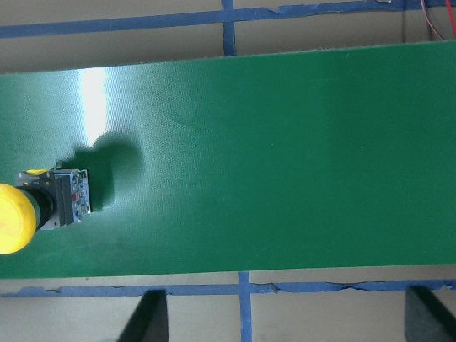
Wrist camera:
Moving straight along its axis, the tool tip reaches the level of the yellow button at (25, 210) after 7 centimetres.
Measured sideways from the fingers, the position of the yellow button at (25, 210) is 14 centimetres to the left.
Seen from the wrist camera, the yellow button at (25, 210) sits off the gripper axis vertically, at 2 centimetres up.
